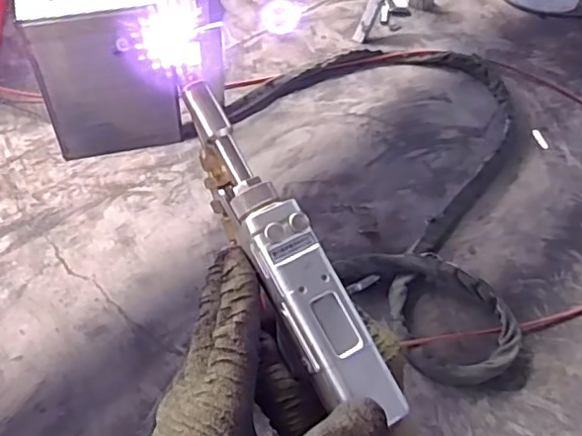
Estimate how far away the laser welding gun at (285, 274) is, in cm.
33.7
